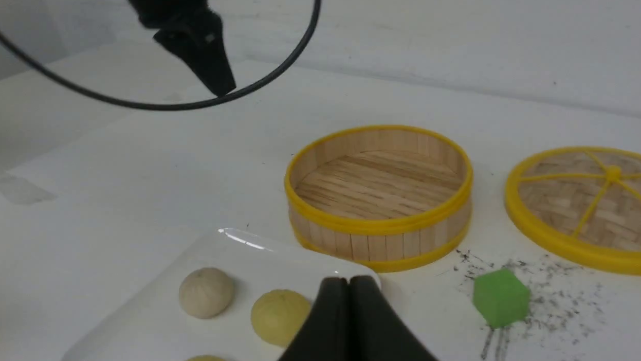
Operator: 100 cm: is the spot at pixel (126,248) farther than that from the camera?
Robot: No.
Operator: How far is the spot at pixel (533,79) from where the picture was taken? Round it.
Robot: 77 cm.
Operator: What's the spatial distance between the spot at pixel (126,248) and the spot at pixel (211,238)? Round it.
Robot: 11 cm.
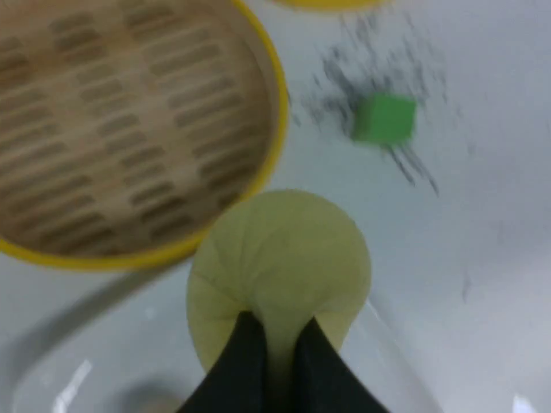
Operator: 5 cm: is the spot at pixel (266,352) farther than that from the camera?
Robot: Yes.
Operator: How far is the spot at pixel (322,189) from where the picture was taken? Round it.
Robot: 39 cm.
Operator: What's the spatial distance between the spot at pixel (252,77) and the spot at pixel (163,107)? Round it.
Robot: 7 cm.
